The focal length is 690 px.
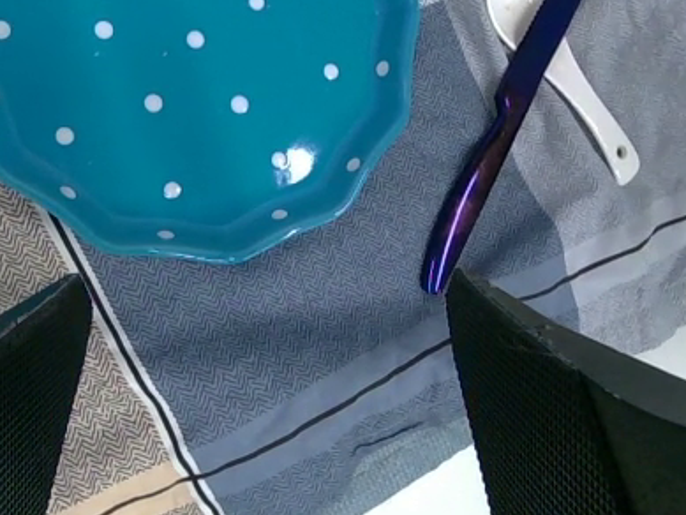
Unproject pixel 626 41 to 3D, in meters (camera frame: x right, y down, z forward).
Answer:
(0.151, -0.116, 0.375)

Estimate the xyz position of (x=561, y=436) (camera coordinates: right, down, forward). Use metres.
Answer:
(0.029, 0.024, 0.097)

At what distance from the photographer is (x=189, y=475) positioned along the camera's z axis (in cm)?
28.9

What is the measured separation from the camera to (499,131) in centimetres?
34.8

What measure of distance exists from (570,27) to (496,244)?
0.121 m

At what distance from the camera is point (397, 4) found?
31.8cm

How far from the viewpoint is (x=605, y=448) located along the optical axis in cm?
8.5

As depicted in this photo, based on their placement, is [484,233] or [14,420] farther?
[484,233]

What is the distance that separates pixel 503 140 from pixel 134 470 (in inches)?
9.02

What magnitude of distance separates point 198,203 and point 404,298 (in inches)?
4.32

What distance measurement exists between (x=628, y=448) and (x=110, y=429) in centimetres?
23.8

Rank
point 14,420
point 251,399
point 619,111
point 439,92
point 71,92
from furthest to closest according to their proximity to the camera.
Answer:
point 619,111 → point 439,92 → point 251,399 → point 71,92 → point 14,420

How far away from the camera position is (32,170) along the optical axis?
0.839 feet

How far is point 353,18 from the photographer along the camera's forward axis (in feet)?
1.034

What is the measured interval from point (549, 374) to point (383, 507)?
261 mm

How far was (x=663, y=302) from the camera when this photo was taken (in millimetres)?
397

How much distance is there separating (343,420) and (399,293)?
65 millimetres

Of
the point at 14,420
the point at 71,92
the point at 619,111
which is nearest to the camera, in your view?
the point at 14,420

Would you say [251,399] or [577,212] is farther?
[577,212]

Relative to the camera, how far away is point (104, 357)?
0.275 m

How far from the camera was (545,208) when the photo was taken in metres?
0.363

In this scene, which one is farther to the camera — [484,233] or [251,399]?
[484,233]

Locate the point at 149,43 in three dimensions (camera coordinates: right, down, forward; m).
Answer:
(-0.082, -0.091, 0.279)
